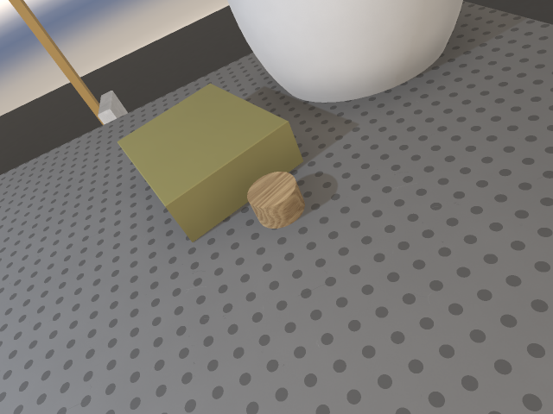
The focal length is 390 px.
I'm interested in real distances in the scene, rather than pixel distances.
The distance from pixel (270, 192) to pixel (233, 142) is 2.2 inches.
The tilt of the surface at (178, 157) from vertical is 90 deg.
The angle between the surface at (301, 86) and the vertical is 21 deg.
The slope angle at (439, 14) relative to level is 79 deg.
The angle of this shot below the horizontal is 40 deg.
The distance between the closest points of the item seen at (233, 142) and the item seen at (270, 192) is 0.5 inches.
